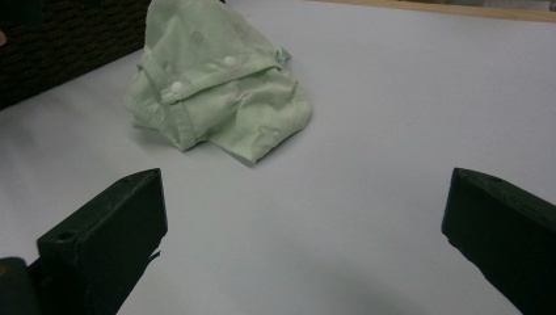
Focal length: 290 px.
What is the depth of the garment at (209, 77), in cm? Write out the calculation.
True span ≈ 13.8 cm
Edges: (140, 60), (310, 103)
Apparent span = √((310 - 140)² + (103 - 60)²) = 175 px
Distance = focal length × true span / apparent span = 290 × 13.8 / 175 = 22.9 cm
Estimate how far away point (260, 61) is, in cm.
22.6
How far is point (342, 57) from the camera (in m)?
0.303
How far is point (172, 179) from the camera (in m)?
0.206
